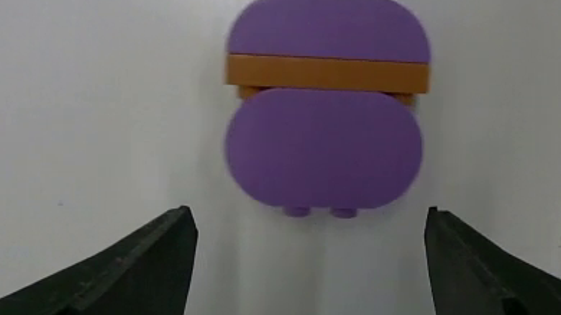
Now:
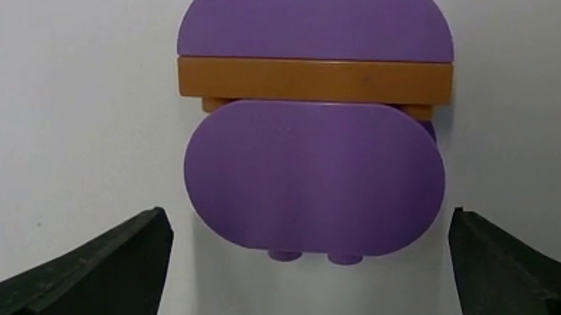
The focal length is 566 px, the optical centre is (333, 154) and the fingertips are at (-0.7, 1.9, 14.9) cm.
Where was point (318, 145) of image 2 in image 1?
[331, 123]
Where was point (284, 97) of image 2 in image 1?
[308, 86]
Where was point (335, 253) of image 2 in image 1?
[336, 207]
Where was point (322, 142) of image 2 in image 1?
[334, 121]
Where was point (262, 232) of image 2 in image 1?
[284, 192]
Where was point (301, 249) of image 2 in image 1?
[309, 204]
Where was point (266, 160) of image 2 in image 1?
[292, 135]
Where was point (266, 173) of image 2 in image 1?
[291, 145]
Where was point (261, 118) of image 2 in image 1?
[290, 102]
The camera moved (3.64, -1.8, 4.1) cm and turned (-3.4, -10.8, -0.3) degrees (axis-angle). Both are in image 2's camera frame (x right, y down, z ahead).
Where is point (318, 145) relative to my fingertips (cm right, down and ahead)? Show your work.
Same point in image 1: (331, 123)
Lens distortion: small
Without the rotation = (331, 123) rotated by (3.4, 10.8, 0.3) degrees = (439, 88)
Parallax in x = 439 - 318 = 121 px
Pixels from centre = 439 - 333 = 106 px
Depth = (focal length * move right - pixels from centre * move ahead) / parallax = (566 * 3.64 - 106 * 4.1) / 121 = (2060.24 - 434.6) / 121 = 1625.64 / 121 = 13.4 cm
Right of the camera = (x - centre x) * depth / focal length = (318 - 333) * 13.4 / 566 = -0.4 cm
Down from the camera = (y - centre y) * depth / focal length = (145 - 154) * 13.4 / 566 = -0.2 cm
Offset = (right, down, depth) - fingertips = (-0.4, -0.2, 13.4) - (-0.7, 1.9, 14.9) = (0.3, -2.1, -1.5) cm
Between the fingers? no
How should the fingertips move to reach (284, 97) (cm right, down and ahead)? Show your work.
Same point in image 1: (308, 86)
Lens distortion: small
Without the rotation = (308, 86) rotated by (3.4, 10.8, 0.3) degrees = (416, 51)
Parallax in x = 416 - 284 = 132 px
Pixels from centre = 416 - 333 = 83 px
Depth = (focal length * move right - pixels from centre * move ahead) / parallax = (566 * 3.64 - 83 * 4.1) / 132 = (2060.24 - 340.3) / 132 = 1719.94 / 132 = 13.0 cm
Right of the camera = (x - centre x) * depth / focal length = (284 - 333) * 13.0 / 566 = -1.1 cm
Down from the camera = (y - centre y) * depth / focal length = (97 - 154) * 13.0 / 566 = -1.3 cm
Offset = (right, down, depth) - fingertips = (-1.1, -1.3, 13.0) - (-0.7, 1.9, 14.9) = (-0.4, -3.2, -1.9) cm
Between the fingers? no
